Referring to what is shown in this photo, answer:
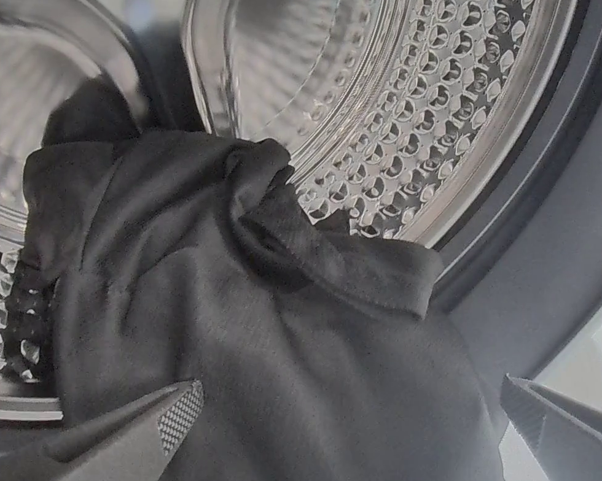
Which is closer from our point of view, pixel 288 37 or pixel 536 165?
pixel 536 165

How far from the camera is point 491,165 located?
13.1 centimetres

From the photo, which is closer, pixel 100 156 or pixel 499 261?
pixel 499 261

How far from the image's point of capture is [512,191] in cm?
12.2

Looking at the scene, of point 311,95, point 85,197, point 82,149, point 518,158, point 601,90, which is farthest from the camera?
point 311,95

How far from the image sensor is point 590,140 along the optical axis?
90mm

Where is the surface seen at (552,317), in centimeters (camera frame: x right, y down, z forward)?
(9.7, 3.2, 10.0)

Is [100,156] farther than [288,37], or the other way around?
[288,37]

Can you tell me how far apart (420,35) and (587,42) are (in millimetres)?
217

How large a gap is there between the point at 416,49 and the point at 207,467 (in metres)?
0.351

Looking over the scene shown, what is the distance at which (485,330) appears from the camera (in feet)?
0.392

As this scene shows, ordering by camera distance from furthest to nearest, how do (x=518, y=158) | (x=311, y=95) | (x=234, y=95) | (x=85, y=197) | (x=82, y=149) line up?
(x=311, y=95)
(x=234, y=95)
(x=82, y=149)
(x=85, y=197)
(x=518, y=158)

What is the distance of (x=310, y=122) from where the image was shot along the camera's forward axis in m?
0.346

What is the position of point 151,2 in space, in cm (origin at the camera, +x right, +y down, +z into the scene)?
(-10.9, -16.2, 18.0)

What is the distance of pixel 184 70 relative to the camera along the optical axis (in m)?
0.224

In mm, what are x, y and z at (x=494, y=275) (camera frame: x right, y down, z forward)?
(85, 17, 125)

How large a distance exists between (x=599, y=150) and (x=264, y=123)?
28.8 cm

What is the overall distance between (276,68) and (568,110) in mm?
257

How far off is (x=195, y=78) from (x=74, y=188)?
4.88 inches

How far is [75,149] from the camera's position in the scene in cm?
20.7

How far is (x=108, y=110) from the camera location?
234 millimetres

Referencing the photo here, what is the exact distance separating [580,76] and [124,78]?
11.19 inches

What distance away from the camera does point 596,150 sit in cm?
8.8
